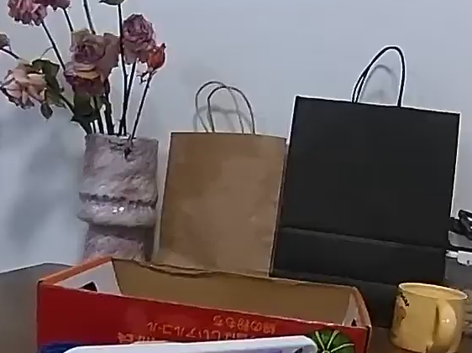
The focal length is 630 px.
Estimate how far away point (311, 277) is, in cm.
92.6
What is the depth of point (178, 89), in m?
1.082
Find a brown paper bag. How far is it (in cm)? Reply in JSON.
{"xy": [224, 179], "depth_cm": 100.9}
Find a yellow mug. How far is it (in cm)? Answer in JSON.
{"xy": [424, 326], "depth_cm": 75.5}
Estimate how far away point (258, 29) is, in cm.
103.1
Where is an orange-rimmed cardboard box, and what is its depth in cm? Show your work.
Location: (102, 299)
Endpoints: (37, 291), (367, 345)
Size in pixels = sqrt((367 - 37)^2 + (345 - 291)^2) = 334 px
Real size: about 32.7 cm
Distance from the camera = focal length * real size / size in pixels = 630 * 32.7 / 334 = 61.7 cm
